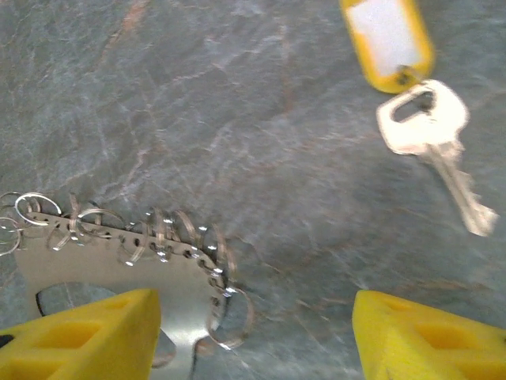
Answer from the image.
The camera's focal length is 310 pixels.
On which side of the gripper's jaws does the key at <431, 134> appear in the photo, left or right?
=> right
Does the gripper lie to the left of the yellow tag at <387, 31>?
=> yep
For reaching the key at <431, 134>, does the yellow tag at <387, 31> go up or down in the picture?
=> down
